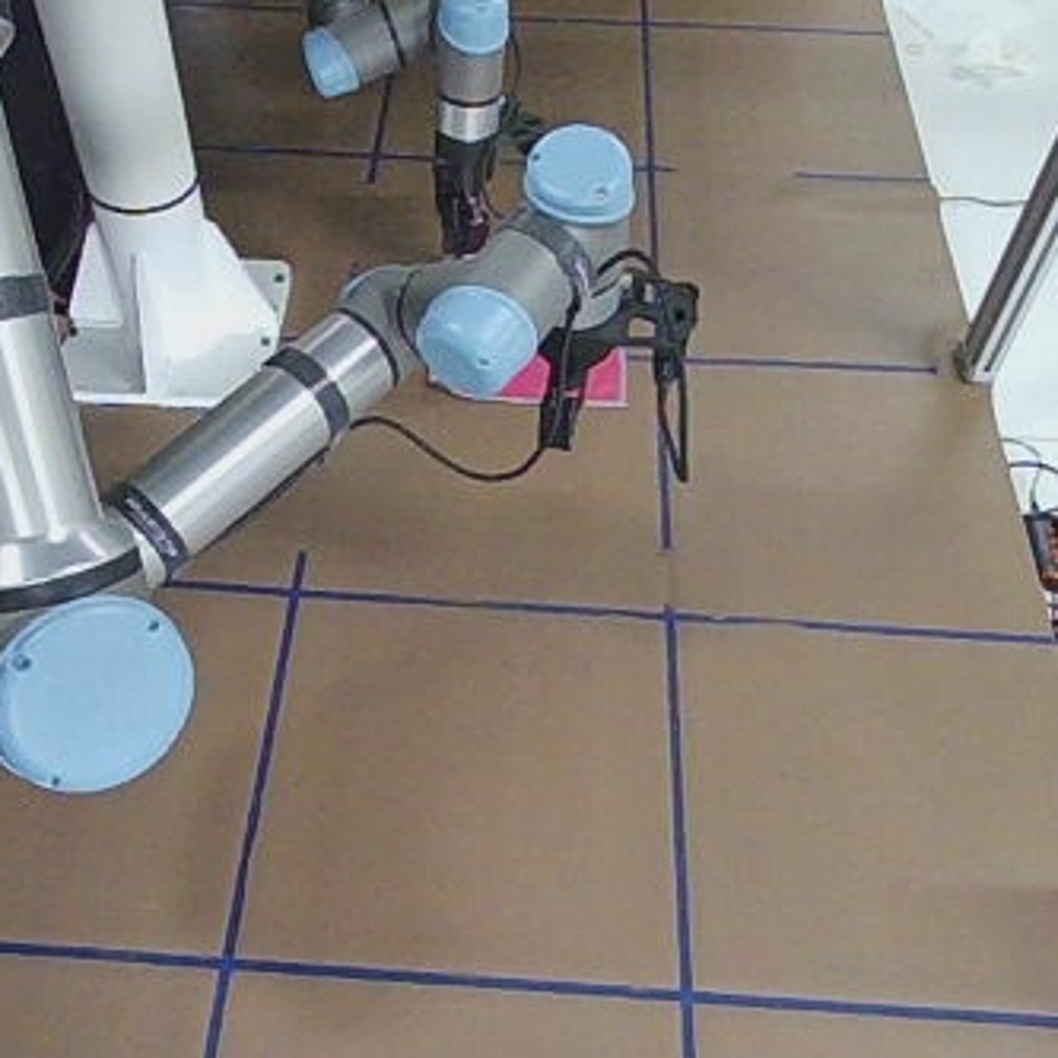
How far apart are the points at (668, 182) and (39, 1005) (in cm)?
136.0
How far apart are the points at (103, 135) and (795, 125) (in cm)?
107.9
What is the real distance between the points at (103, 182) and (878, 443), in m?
0.924
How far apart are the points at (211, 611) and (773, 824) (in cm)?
60.8
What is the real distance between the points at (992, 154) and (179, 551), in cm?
167.5
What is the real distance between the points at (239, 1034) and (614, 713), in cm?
46.6
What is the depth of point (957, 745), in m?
1.152
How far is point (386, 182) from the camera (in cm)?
168.6
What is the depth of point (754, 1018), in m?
1.000
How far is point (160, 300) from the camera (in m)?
1.354
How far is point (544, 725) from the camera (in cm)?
115.9
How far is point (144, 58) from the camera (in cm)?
114.1
